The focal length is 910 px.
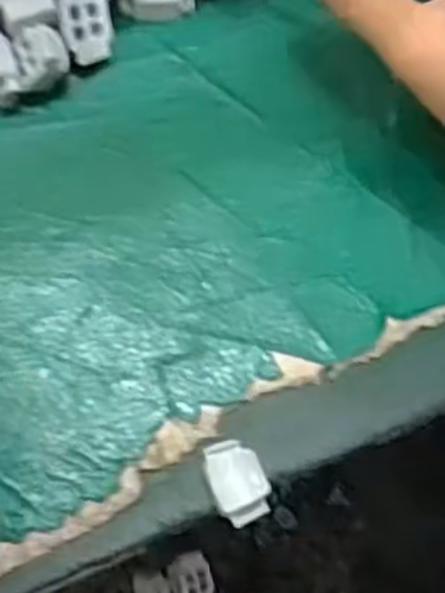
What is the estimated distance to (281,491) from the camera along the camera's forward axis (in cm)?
105.8

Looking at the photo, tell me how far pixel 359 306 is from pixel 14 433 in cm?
12.6

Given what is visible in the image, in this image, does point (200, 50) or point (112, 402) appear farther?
point (200, 50)

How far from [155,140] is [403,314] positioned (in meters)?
0.109

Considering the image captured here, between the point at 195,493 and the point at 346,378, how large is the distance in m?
0.066

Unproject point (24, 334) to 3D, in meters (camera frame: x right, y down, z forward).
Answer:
(-0.069, 0.013, 0.310)

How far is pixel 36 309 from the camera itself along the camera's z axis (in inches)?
12.35

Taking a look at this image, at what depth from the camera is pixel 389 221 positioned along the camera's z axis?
0.334 meters

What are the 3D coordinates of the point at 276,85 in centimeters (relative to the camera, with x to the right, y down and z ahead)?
(1.9, -7.8, 34.6)

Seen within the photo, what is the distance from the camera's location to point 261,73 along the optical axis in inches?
13.67

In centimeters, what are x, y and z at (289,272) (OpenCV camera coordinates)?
(2.3, -0.8, 32.5)

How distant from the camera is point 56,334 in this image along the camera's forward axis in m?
0.312

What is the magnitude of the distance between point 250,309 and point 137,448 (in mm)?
63

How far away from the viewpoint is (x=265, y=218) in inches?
12.99

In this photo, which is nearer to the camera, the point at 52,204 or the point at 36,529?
the point at 36,529

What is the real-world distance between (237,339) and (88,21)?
128mm

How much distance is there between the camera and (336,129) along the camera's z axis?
0.342 metres

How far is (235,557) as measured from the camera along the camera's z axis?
1042mm

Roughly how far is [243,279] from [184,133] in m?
0.060

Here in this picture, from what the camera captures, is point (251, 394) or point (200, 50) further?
point (200, 50)

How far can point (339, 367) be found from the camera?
31.9 cm
